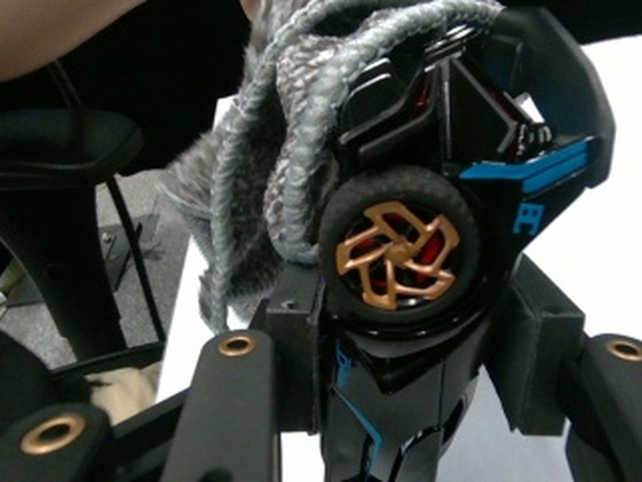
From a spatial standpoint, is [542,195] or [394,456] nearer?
[542,195]

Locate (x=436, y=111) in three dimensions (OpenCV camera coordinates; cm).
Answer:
(1.7, -1.9, 6.4)

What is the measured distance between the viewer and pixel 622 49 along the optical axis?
0.45m

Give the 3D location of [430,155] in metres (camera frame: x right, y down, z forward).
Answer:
(0.017, -0.013, 0.066)

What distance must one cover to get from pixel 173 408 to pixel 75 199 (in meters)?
0.40

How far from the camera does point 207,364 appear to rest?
0.06 m

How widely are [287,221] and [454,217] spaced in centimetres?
3.1

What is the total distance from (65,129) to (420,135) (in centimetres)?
38.5

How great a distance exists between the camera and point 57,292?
461 millimetres

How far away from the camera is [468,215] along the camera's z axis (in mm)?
64

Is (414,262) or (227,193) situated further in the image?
(227,193)

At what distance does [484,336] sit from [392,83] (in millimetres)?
45

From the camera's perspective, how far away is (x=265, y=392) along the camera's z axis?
0.06 meters

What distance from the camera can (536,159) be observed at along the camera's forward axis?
61 mm

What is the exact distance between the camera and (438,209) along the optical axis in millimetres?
64

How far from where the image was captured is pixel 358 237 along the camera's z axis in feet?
0.22

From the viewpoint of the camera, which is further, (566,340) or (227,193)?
(227,193)

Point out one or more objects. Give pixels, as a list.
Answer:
- sock cuff [279, 151]
